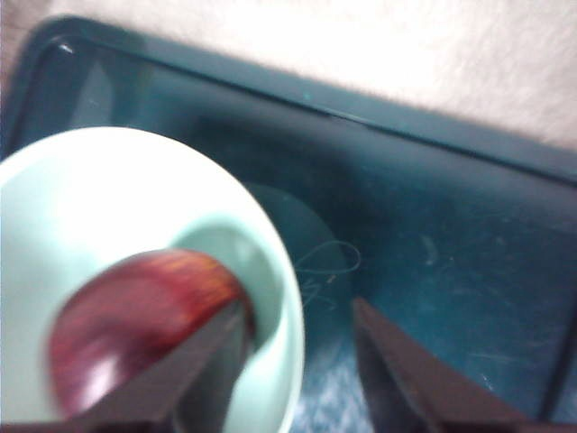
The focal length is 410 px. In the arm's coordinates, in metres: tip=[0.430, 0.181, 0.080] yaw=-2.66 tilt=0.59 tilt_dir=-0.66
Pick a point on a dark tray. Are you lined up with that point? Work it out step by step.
Dark tray: pixel (439, 218)
Going straight down, the gripper lands at: (299, 312)
Error right in the picture ≈ 0.044 m
Error up in the picture ≈ 0.033 m
Picture right, in the arm's axes = (cos(yaw), sin(yaw)) = (cos(-2.66), sin(-2.66)) = (-0.886, -0.463)
Picture up, in the arm's axes = (-sin(yaw), cos(yaw)) = (0.463, -0.886)
Move = error right × picture right + error up × picture up = 0.044 × (-0.886, -0.463) + 0.033 × (0.463, -0.886) = (-0.024, -0.050) m
New position = tip + move = (0.430, 0.181) + (-0.024, -0.050) = (0.406, 0.131) m
Length of the move = √((-0.024)² + (-0.050)²) = 0.055 m
Lined up (within 0.02 m)? 0.055 ≥ 0.02, so no
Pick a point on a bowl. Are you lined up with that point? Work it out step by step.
Bowl: pixel (95, 198)
Going straight down, the gripper lands at: (299, 312)
Error right in the picture ≈ -0.073 m
Error up in the picture ≈ 0.037 m
Picture right, in the arm's axes = (cos(yaw), sin(yaw)) = (cos(-2.66), sin(-2.66)) = (-0.886, -0.463)
Picture up, in the arm's axes = (-sin(yaw), cos(yaw)) = (0.463, -0.886)
Move = error right × picture right + error up × picture up = -0.073 × (-0.886, -0.463) + 0.037 × (0.463, -0.886) = (0.082, 0.001) m
New position = tip + move = (0.430, 0.181) + (0.082, 0.001) = (0.512, 0.182) m
Length of the move = √(0.082² + 0.001²) = 0.082 m
Lined up (within 0.02 m)? 0.082 ≥ 0.02, so no
